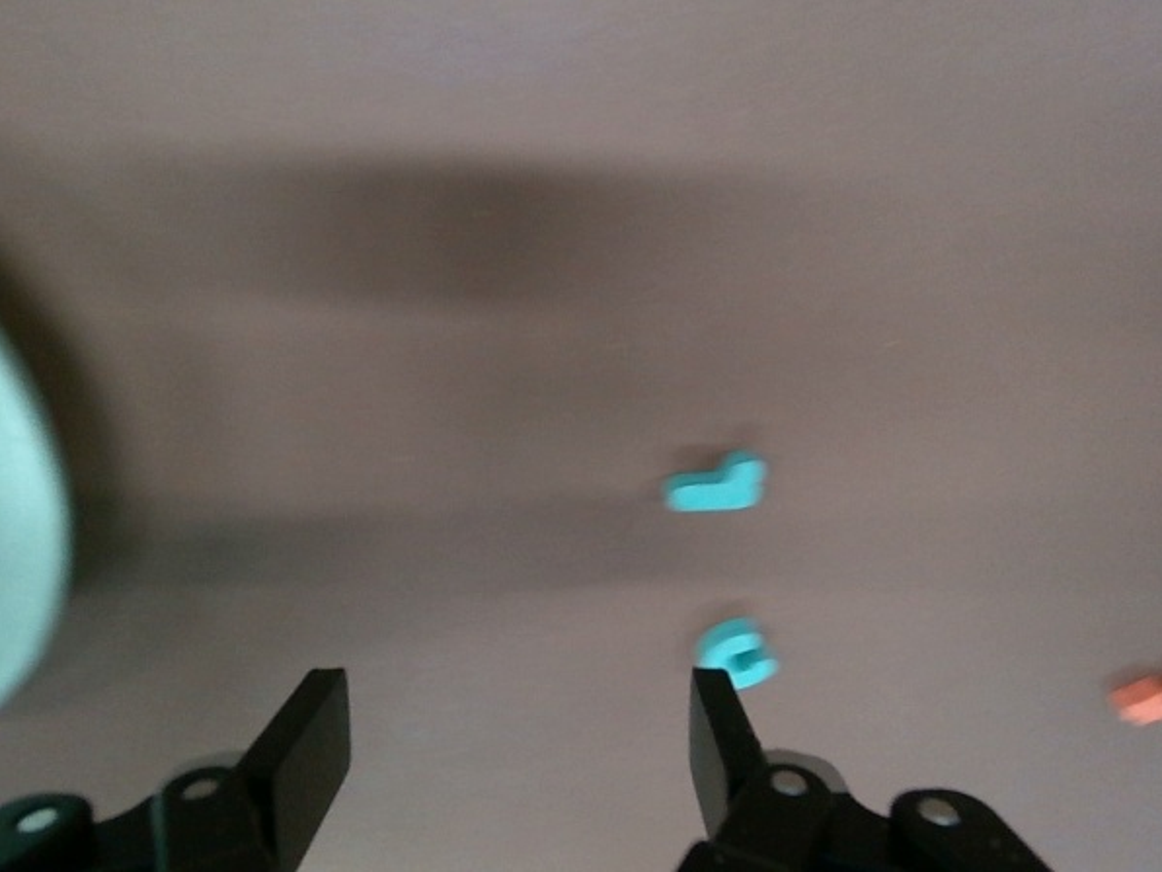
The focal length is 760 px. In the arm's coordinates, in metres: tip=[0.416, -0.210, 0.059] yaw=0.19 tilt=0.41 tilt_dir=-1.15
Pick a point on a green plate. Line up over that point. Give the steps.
Green plate: at (2, 502)
Going straight down, the gripper lands at: (505, 517)
Gap right in the picture ≈ -0.128 m
Gap up in the picture ≈ 0.025 m
Picture right, in the arm's axes = (cos(yaw), sin(yaw)) = (cos(0.19), sin(0.19)) = (0.982, 0.189)
Picture up, in the arm's axes = (-sin(yaw), cos(yaw)) = (-0.189, 0.982)
Move = gap right × picture right + gap up × picture up = -0.128 × (0.982, 0.189) + 0.025 × (-0.189, 0.982) = (-0.130, 0.000) m
New position = tip + move = (0.416, -0.210) + (-0.130, 0.000) = (0.286, -0.210) m
Length of the move = √((-0.130)² + 0.000²) = 0.130 m
Lined up before moving (within 0.02 m)? 0.130 ≥ 0.02, so no
